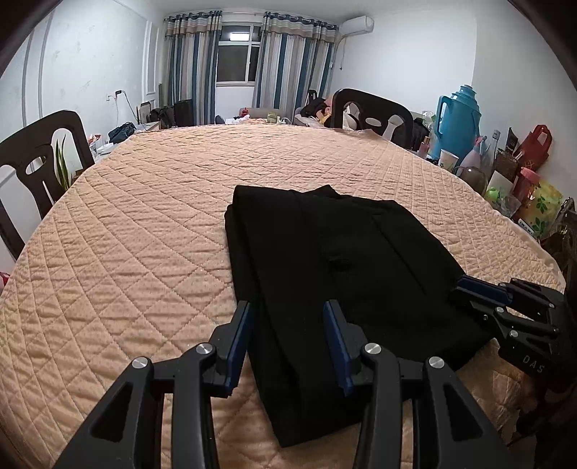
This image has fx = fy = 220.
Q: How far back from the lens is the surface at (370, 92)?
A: 2504 millimeters
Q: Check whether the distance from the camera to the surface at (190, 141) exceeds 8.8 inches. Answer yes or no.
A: yes
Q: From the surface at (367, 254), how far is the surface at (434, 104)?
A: 2665 millimeters
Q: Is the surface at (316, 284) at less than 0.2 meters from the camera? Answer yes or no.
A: yes
